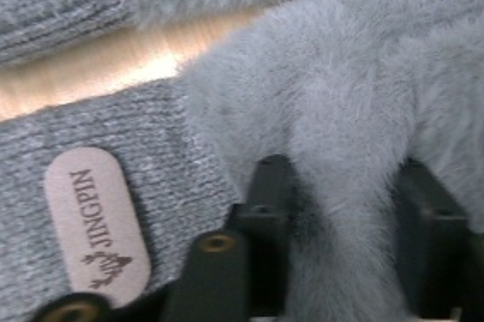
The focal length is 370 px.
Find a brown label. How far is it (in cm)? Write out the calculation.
Position in the image: (95, 221)
Endpoints: (59, 238), (136, 216)
Apparent size = √((136 − 59)² + (238 − 216)²) = 80 px
True size ≈ 2.6 cm
Distance = focal length × true size ÷ apparent size = 370 × 2.6 ÷ 80 = 12.0 cm
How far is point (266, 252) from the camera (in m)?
0.072
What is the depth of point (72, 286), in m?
0.116
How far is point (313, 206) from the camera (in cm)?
9.0
